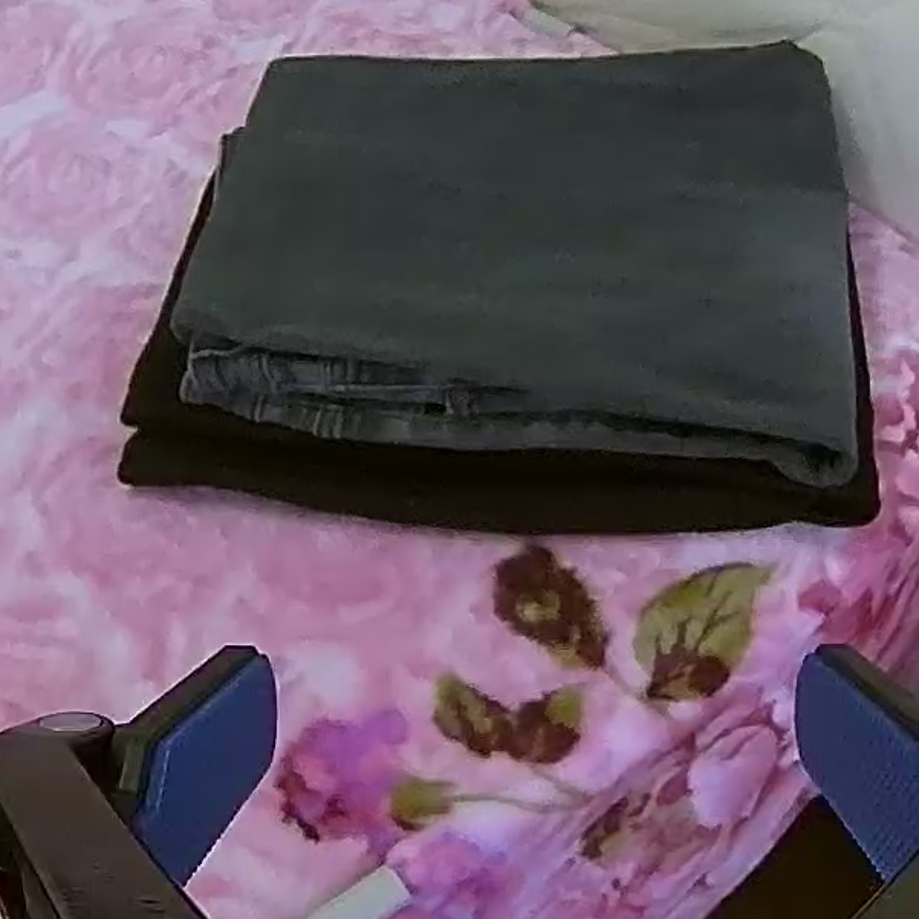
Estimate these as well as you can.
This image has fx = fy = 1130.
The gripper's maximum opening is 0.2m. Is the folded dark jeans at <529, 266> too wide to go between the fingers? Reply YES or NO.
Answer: YES
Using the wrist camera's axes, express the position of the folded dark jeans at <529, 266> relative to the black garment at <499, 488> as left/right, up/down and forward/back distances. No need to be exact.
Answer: 0.01m right, then 0.10m up, then 0.03m forward
